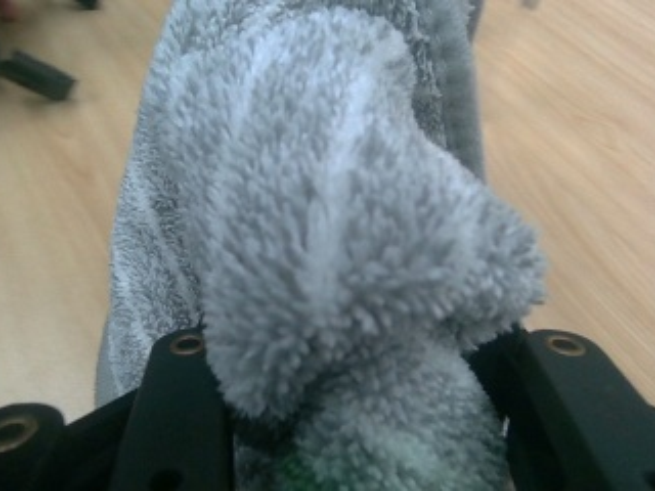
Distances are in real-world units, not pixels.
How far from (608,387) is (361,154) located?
4.9 cm

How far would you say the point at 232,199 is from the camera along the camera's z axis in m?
0.073

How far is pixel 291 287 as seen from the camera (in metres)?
0.065

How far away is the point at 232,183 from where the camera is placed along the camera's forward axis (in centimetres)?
7.4

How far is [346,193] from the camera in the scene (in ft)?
0.222

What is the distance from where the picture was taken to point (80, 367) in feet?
0.745

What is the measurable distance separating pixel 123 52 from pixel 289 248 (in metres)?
0.331

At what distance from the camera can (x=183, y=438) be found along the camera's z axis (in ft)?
0.179

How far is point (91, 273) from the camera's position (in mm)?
249

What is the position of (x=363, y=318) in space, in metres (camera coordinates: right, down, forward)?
(0.005, 0.010, 0.064)

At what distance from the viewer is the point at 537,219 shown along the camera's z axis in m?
0.266

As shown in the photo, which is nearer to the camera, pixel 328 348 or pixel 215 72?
pixel 328 348

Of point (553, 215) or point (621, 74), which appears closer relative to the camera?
point (553, 215)

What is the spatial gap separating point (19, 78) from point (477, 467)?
33.4 cm

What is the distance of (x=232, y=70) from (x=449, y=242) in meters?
0.053

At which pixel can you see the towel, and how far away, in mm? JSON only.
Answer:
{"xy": [326, 236], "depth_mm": 66}

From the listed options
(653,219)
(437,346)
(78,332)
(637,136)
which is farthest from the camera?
(637,136)

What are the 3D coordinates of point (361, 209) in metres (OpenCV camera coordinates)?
(0.005, -0.005, 0.067)
